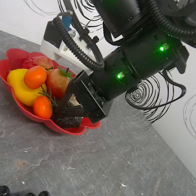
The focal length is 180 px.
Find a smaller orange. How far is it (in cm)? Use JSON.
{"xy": [43, 107], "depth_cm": 32.1}
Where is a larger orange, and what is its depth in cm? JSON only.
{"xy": [35, 76], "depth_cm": 31.7}
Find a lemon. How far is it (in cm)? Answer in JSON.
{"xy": [22, 90], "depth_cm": 33.3}
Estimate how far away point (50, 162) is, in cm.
32.2
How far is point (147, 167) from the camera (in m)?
0.499
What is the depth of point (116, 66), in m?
0.243
